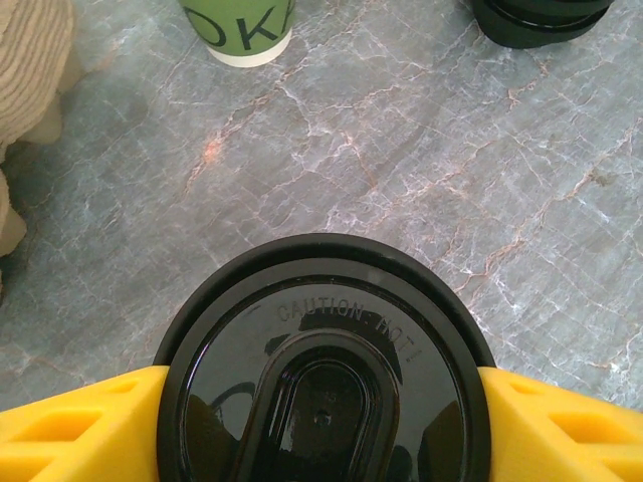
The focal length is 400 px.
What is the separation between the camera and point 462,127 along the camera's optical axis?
0.246 m

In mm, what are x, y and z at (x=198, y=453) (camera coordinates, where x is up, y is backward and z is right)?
(-43, -79, -24)

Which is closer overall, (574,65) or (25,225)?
(25,225)

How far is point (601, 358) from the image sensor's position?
0.697 feet

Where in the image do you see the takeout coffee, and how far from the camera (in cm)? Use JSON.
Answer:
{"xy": [322, 301], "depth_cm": 8.9}

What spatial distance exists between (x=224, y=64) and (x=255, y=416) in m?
0.238

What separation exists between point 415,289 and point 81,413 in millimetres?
71

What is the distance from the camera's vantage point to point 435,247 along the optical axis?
22.8cm

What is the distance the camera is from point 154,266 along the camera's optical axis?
0.744 ft

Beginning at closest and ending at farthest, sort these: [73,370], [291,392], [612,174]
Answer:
[291,392]
[73,370]
[612,174]

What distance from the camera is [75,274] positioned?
0.741 feet

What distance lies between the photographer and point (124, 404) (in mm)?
72

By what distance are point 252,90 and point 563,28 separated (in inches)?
7.46

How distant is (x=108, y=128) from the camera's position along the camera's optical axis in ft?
0.813

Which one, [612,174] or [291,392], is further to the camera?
[612,174]

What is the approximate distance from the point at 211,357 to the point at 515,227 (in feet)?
0.670

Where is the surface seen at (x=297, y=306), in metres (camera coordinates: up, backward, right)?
(-0.015, -0.089, -0.004)

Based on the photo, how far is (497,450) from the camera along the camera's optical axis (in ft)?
0.255
